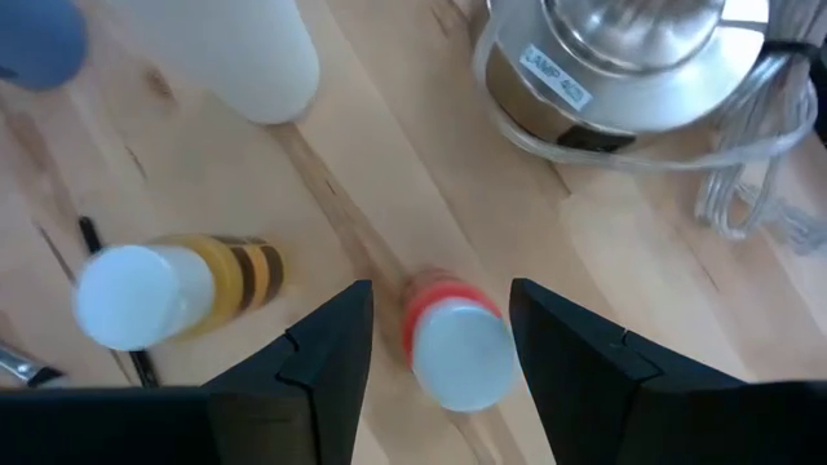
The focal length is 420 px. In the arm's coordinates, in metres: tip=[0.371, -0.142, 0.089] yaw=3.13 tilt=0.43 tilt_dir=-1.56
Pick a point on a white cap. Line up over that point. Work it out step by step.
White cap: pixel (455, 349)
Spot straight below the gripper: (452, 300)
Offset right in the image ≈ 0.001 m
Offset up in the image ≈ -0.012 m
Image right, in the arm's axes = (cos(yaw), sin(yaw)) = (cos(3.13), sin(3.13)) = (-1.000, 0.012)
Image up, in the arm's axes = (-sin(yaw), cos(yaw)) = (-0.012, -1.000)
Move = offset right × image right + offset up × image up = 0.001 × (-1.000, 0.012) + (-0.012) × (-0.012, -1.000) = (-0.001, 0.012) m
New position = tip + move = (0.371, -0.142) + (-0.001, 0.012) = (0.370, -0.130) m
Length of the move = √((-0.001)² + 0.012²) = 0.012 m
Lined up to begin with (within 0.02 m)? 0.012 < 0.02, so yes
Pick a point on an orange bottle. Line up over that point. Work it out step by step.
Orange bottle: pixel (144, 296)
Spot straight below the gripper: (452, 300)
Offset right in the image ≈ -0.078 m
Offset up in the image ≈ 0.001 m
Image right, in the arm's axes = (cos(yaw), sin(yaw)) = (cos(3.13), sin(3.13)) = (-1.000, 0.012)
Image up, in the arm's axes = (-sin(yaw), cos(yaw)) = (-0.012, -1.000)
Move = offset right × image right + offset up × image up = -0.078 × (-1.000, 0.012) + 0.001 × (-0.012, -1.000) = (0.078, -0.002) m
New position = tip + move = (0.371, -0.142) + (0.078, -0.002) = (0.449, -0.144) m
Length of the move = √(0.078² + (-0.002)²) = 0.078 m
Lined up to begin with (within 0.02 m)? 0.078 ≥ 0.02, so no
